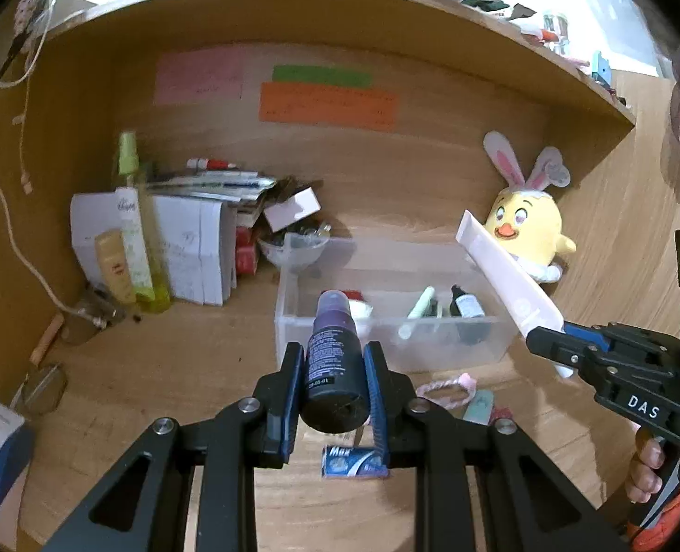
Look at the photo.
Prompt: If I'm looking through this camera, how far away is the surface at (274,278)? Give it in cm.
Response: 40.4 centimeters

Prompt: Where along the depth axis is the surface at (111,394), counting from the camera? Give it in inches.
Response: 7.7 inches

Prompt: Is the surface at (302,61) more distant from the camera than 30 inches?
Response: Nope

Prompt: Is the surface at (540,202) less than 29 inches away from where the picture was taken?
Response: Yep

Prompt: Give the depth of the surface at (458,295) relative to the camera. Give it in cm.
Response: 36.1 centimeters

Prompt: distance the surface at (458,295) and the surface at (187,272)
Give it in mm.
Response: 348 millimeters

